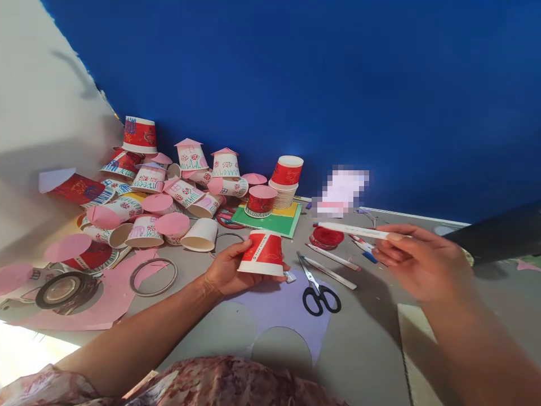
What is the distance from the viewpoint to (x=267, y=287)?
336 mm

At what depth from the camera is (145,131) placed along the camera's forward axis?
1.151 ft

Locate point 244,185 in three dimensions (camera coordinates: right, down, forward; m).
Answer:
(-0.064, -0.055, 0.429)

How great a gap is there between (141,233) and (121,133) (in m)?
0.31

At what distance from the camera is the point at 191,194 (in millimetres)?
385

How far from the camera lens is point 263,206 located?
1.370ft

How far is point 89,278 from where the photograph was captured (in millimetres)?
278

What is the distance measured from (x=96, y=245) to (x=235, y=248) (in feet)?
0.86

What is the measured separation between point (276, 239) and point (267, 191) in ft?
0.52

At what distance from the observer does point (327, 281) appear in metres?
0.36

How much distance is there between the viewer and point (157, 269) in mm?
327

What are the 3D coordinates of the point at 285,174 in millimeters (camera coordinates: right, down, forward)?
(31, -81, 396)

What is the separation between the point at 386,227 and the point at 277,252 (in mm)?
153

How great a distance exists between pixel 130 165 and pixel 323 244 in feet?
1.61

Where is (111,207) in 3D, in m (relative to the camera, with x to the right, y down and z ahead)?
(-0.299, 0.011, 0.304)

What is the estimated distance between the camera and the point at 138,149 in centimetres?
37.0

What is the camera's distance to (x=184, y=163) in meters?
0.39

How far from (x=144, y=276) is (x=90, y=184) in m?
0.25
